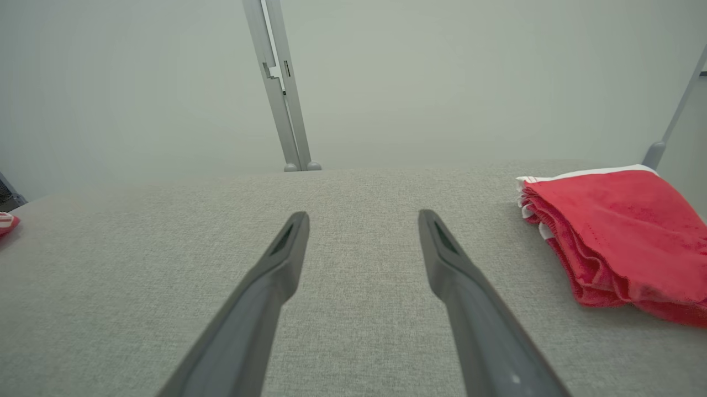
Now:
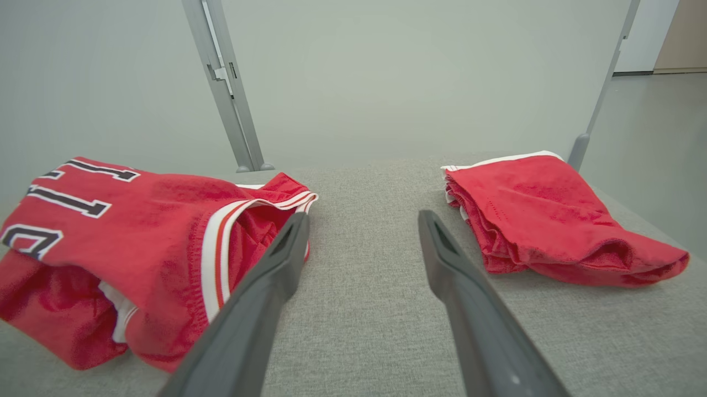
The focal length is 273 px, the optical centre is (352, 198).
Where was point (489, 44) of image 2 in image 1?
[559, 40]
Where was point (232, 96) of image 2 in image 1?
[284, 92]
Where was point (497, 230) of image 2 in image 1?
[601, 259]
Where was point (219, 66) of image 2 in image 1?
[273, 64]
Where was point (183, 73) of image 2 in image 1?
[239, 70]
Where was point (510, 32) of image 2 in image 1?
[583, 28]
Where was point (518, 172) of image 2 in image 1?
[612, 189]
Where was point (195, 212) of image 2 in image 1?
moved
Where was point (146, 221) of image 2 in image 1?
moved
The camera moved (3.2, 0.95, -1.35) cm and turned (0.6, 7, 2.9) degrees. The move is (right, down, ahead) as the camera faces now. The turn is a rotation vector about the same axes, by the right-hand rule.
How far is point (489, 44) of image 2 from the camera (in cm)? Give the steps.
Match in image 1: (559, 40)
Lens distortion: too large to triangulate
Estimated depth ~ 64.0 cm
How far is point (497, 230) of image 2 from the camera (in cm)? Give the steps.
Match in image 1: (601, 259)
Lens distortion: too large to triangulate
Estimated depth ~ 20.4 cm
